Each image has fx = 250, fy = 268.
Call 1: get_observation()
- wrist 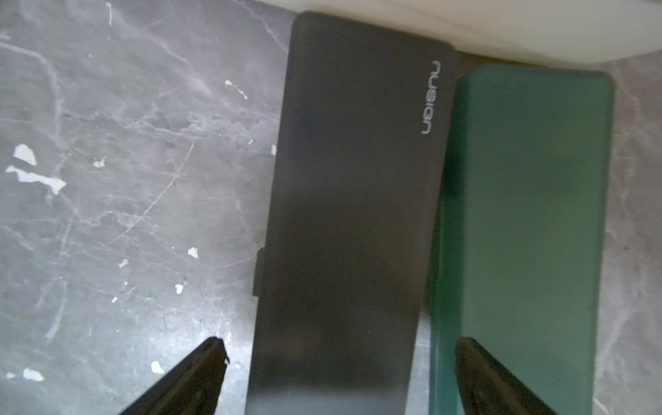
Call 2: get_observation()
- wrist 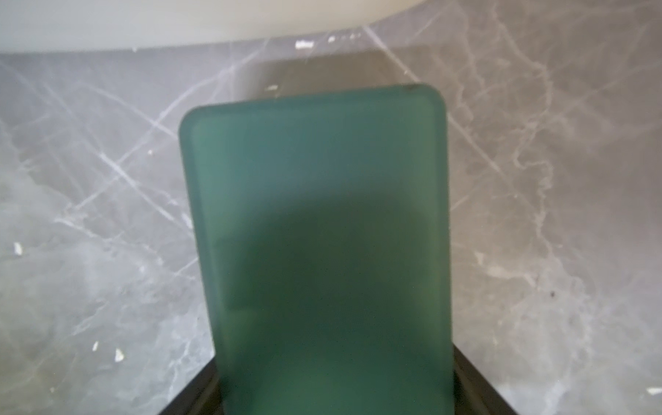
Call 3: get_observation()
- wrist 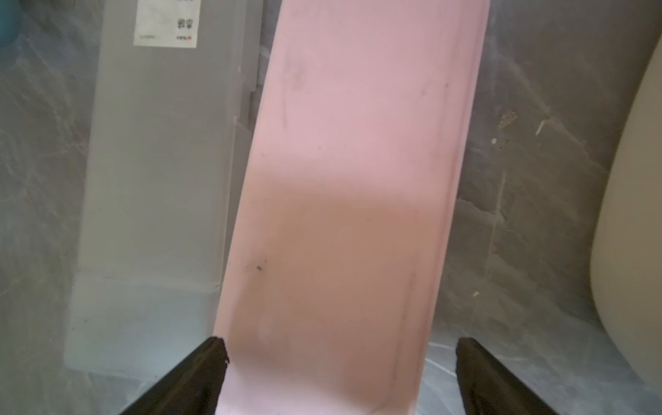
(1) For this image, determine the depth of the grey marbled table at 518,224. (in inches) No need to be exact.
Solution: 5 inches.
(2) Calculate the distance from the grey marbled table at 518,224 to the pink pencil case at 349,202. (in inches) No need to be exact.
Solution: 3 inches.
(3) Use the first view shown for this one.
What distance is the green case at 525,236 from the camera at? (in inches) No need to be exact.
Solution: 4 inches.
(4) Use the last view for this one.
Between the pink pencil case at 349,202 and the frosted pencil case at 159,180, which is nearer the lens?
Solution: The pink pencil case.
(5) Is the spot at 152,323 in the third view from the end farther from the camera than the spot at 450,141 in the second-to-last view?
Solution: Yes.
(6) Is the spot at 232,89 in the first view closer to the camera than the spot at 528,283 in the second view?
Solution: No.
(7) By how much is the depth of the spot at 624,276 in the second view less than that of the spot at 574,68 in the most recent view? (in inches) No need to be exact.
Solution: 1 inch.
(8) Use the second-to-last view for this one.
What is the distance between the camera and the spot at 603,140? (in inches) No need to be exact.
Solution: 4 inches.
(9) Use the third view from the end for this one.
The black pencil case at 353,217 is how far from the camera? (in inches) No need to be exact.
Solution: 4 inches.
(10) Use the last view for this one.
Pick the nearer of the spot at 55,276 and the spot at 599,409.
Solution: The spot at 599,409.
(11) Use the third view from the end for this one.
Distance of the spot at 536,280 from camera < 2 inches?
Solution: No.
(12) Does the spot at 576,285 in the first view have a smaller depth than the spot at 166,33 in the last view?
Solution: Yes.
